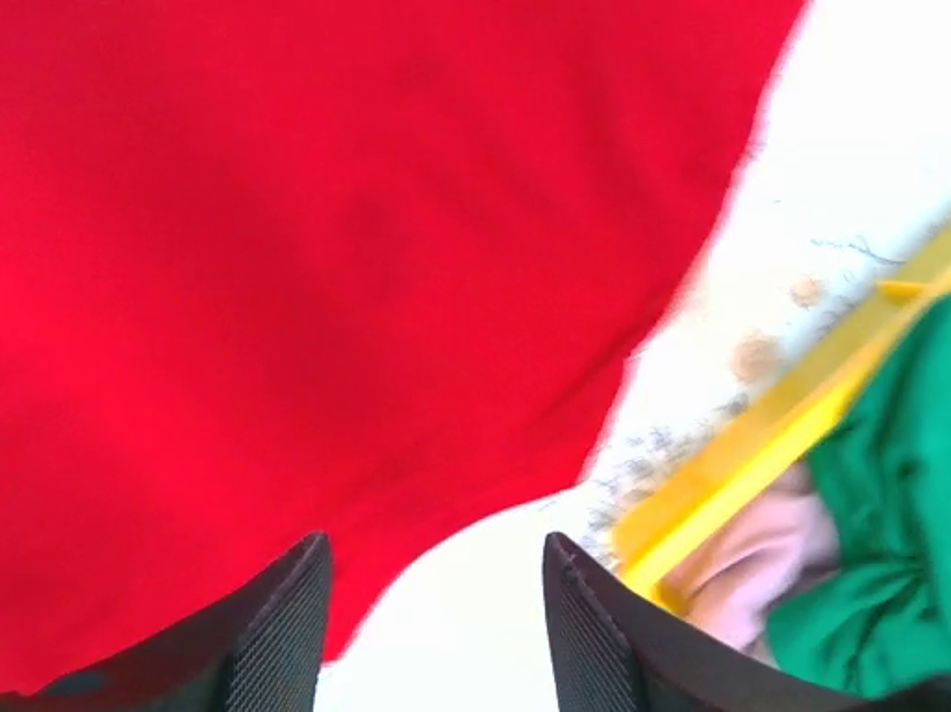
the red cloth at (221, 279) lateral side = left
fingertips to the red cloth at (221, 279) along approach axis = 16.5 centimetres
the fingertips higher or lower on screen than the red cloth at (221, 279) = lower
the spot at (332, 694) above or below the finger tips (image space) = below
